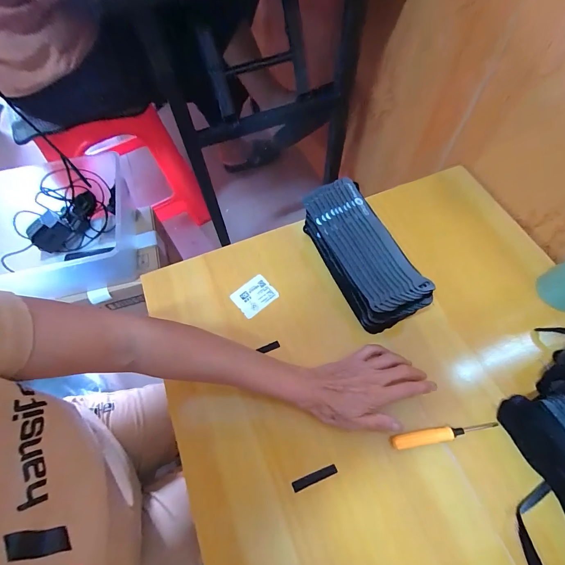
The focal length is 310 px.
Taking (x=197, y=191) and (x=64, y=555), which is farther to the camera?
(x=197, y=191)

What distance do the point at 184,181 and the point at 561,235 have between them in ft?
3.327

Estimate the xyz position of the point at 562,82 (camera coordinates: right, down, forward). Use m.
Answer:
(0.333, -0.238, 0.368)

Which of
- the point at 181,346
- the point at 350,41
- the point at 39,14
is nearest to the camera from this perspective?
the point at 181,346

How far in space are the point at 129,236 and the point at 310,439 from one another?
2.101ft

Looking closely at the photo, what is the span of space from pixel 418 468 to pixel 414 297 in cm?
20.3

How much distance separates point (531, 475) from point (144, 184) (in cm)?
153.7

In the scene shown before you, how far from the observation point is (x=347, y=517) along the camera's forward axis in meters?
0.353

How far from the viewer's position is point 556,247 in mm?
469

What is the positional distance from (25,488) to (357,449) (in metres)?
0.329

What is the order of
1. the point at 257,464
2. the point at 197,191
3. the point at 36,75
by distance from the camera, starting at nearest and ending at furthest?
the point at 257,464
the point at 36,75
the point at 197,191

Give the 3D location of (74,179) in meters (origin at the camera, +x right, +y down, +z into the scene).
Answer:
(-0.487, -0.242, 0.726)

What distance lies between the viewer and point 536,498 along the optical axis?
343mm

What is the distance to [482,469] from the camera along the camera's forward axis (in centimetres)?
36.0

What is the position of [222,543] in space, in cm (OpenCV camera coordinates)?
(-6.9, 30.0, 35.7)

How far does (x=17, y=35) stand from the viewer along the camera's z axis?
584 mm

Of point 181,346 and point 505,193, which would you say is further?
point 505,193

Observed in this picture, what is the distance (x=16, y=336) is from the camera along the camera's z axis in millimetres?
228

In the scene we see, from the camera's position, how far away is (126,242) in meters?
0.768

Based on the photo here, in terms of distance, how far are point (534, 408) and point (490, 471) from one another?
0.088m

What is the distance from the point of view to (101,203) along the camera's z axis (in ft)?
2.597

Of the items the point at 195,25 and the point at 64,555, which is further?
the point at 195,25

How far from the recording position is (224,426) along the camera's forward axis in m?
0.437
